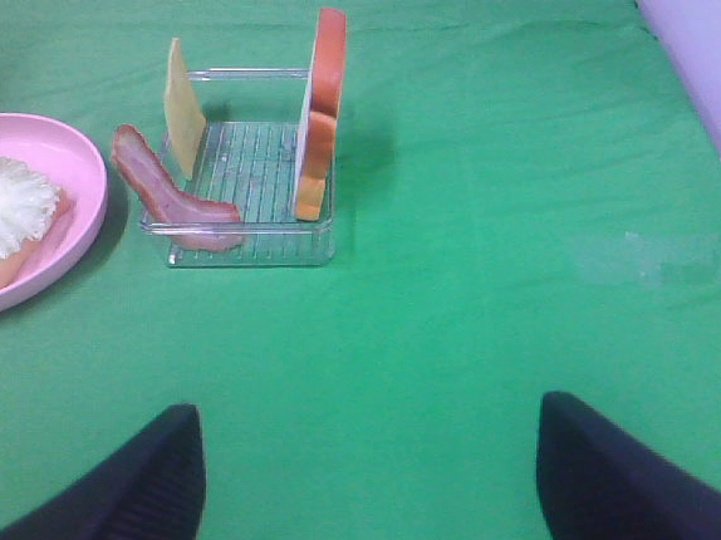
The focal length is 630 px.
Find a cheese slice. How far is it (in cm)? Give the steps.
Position in the image: (185, 119)
Edge pixels: (171, 42), (193, 164)
Apparent size = sqrt((193 - 171)**2 + (164 - 42)**2) = 124 px
True size ~ 9.6 cm
Depth = focal length * true size / apparent size = 630 * 9.6 / 124 = 48.8 cm
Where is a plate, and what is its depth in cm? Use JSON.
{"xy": [54, 150], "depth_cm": 52.6}
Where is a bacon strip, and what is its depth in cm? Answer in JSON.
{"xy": [171, 206], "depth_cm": 44.8}
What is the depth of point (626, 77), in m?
0.621
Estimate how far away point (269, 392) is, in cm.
39.8
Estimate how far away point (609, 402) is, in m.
0.395
